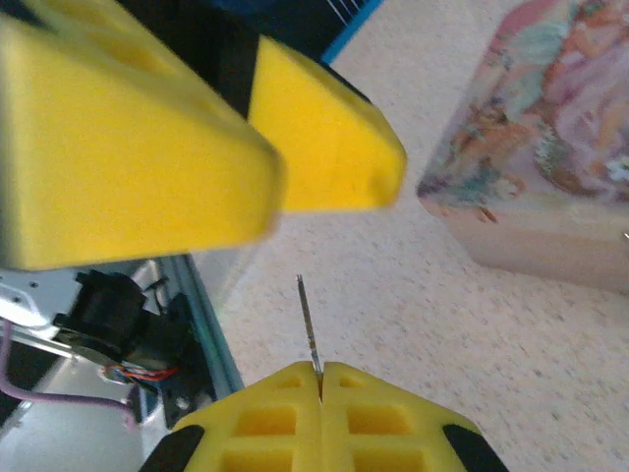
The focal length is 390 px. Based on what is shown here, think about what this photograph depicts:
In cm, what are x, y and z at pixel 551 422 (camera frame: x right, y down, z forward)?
(13.1, 10.1, 21.1)

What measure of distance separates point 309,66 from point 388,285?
0.818 ft

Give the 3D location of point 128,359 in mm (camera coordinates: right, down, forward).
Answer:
(-209, 133, 425)

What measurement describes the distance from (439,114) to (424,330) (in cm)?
23.9

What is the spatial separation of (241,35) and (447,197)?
0.15m

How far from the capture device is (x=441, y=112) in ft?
1.34

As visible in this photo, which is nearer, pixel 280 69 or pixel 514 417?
pixel 280 69

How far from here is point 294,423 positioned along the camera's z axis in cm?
7.1

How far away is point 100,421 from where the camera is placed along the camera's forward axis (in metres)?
0.54

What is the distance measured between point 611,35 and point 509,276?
0.15 meters

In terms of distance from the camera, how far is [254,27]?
11.8cm

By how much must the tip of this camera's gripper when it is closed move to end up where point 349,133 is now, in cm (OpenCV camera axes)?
(0.7, -6.3, 0.9)

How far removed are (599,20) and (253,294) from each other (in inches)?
15.41

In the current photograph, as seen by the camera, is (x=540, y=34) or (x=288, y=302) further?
(x=288, y=302)

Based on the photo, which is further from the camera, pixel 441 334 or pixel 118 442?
pixel 118 442

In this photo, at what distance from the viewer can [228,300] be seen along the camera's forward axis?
491 millimetres

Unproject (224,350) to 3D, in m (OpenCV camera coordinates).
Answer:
(-0.105, 0.127, 0.441)

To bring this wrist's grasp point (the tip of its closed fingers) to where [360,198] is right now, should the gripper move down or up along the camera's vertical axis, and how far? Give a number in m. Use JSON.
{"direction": "up", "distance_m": 0.046}

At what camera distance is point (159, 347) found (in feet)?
1.46

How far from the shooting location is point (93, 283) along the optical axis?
404 mm

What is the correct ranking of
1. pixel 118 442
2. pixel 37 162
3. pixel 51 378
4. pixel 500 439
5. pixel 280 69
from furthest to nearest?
pixel 51 378
pixel 118 442
pixel 500 439
pixel 280 69
pixel 37 162

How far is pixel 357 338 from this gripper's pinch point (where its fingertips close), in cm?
24.2

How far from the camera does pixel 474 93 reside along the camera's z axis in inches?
10.24

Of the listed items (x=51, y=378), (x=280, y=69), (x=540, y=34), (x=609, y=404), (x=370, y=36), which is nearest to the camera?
(x=280, y=69)

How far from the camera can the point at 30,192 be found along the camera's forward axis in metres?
0.05

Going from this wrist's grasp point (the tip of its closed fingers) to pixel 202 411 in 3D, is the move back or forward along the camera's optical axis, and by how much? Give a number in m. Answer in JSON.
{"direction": "back", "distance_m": 0.024}

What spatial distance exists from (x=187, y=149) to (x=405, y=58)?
1.768ft
